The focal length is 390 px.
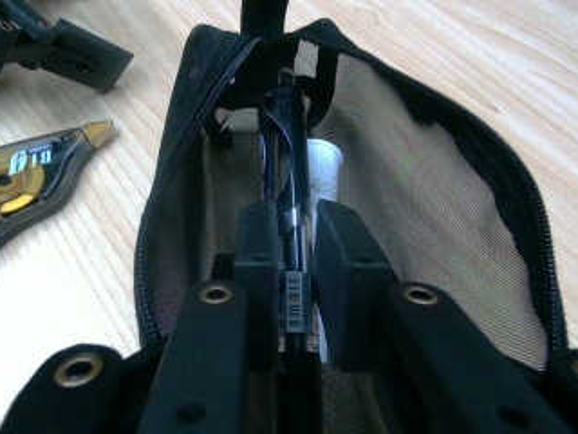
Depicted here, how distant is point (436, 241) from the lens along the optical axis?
0.596 ft

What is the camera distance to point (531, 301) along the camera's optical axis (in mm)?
95

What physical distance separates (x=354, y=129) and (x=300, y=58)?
5.5 centimetres

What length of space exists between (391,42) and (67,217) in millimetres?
212

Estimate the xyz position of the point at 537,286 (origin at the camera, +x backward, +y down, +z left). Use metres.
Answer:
(-0.093, 0.016, -0.056)

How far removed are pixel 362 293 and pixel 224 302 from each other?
2.6 cm

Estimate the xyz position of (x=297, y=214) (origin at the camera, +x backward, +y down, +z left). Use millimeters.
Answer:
(-110, -1, -2)

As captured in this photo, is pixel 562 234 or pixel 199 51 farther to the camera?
pixel 562 234

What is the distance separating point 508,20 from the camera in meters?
0.28

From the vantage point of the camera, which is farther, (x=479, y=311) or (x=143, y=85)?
(x=143, y=85)

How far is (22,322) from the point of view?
14.0 cm

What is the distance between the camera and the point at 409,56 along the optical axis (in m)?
0.24

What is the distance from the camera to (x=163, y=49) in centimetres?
22.3

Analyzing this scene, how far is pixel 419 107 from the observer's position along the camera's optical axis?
0.12m

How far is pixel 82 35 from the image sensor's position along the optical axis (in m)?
0.17

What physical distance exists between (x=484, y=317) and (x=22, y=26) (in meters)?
0.22

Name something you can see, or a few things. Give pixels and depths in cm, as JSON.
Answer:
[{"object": "shiny clip", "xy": [284, 136], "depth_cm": 12.8}, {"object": "small white tube", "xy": [322, 167], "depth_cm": 16.2}]

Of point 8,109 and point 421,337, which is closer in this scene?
point 421,337
